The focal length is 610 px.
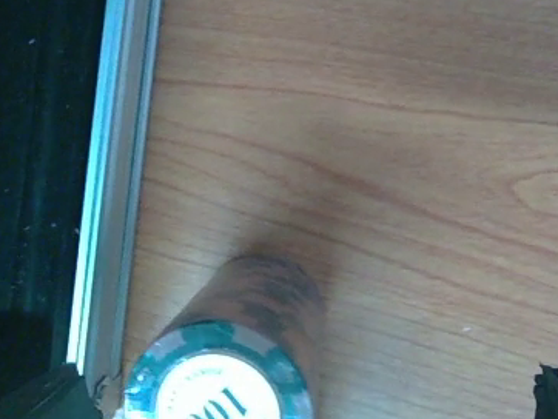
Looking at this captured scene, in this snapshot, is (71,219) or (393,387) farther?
(393,387)

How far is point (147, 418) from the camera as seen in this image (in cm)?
12.8

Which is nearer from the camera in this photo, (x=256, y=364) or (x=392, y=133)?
(x=256, y=364)

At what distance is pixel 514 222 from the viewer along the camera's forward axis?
6.98 inches

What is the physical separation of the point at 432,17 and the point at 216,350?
114mm

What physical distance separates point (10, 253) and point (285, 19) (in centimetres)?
11.3

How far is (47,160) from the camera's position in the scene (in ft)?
0.63

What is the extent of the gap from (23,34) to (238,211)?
0.09 m

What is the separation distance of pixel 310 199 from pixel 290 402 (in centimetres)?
7.6

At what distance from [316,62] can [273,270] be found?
0.06 meters

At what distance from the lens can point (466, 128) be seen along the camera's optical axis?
0.577 feet

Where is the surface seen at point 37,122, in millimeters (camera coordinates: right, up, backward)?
(-75, 27, -190)

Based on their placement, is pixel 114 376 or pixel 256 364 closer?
pixel 256 364

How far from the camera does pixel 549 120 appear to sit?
172mm

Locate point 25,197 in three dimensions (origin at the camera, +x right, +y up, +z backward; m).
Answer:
(-0.079, 0.004, -0.193)

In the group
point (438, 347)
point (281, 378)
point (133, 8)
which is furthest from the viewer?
point (438, 347)

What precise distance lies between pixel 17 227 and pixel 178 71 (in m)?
0.07

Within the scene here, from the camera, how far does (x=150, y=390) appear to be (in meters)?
0.13

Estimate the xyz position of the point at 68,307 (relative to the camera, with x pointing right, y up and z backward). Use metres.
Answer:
(-0.058, -0.027, -0.171)

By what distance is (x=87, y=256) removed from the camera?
164mm

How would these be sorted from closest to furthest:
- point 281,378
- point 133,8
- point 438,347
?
point 281,378, point 133,8, point 438,347

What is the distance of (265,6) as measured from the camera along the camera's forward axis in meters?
0.18

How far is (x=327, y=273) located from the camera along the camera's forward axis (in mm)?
188
